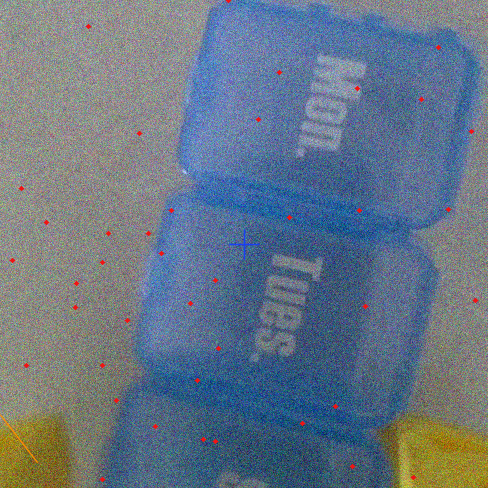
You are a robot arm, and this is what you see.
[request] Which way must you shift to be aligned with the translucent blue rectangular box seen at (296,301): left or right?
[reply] Right.
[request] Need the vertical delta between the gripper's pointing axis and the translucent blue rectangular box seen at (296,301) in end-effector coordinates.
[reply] 26 mm up.
